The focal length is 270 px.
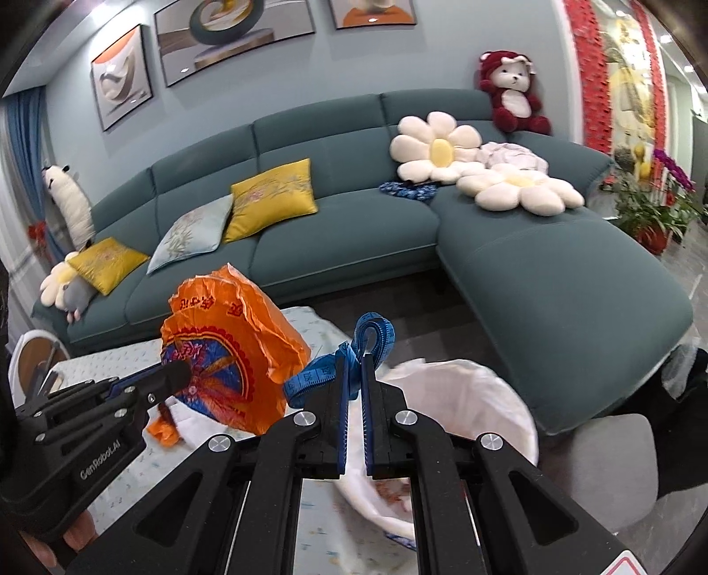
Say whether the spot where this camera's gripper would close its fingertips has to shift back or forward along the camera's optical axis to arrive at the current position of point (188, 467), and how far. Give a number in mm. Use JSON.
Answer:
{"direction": "back", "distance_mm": 78}

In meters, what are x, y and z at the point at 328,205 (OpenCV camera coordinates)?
(-0.112, -0.385, 1.106)

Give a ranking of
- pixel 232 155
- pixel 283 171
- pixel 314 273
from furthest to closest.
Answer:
1. pixel 232 155
2. pixel 283 171
3. pixel 314 273

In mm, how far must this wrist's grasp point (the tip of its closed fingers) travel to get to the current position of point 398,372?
267

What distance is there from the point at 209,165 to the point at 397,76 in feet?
3.97

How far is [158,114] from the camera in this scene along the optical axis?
109.8cm

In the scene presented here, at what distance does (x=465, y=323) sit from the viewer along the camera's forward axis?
103.3 centimetres

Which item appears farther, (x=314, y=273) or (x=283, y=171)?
(x=283, y=171)

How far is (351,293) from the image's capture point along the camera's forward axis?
4.227ft

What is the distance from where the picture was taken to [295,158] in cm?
126.8

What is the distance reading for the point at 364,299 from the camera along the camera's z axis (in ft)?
4.10

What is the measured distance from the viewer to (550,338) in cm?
44.7

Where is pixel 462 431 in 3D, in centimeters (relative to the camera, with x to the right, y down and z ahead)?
(18.5, 23.3, 41.2)

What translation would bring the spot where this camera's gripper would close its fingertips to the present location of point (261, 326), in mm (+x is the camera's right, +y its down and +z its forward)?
(-55, -20, 21)

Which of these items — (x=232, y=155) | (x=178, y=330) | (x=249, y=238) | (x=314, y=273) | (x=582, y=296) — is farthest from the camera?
(x=232, y=155)

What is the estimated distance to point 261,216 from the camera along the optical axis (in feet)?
3.46

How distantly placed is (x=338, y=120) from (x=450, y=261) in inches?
39.70

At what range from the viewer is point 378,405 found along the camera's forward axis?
0.08 metres

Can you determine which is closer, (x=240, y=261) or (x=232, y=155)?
(x=240, y=261)

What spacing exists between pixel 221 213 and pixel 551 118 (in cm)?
193.1

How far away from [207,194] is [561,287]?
160.2 centimetres

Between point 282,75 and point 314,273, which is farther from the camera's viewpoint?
point 282,75

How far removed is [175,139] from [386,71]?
1.34 m

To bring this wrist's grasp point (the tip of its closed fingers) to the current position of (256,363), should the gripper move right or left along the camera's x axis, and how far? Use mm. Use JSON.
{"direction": "left", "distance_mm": 60}

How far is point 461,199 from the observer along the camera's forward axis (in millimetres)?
948

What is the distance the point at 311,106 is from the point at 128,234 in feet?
4.49

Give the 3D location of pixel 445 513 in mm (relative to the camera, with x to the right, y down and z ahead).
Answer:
(19, 45, 42)
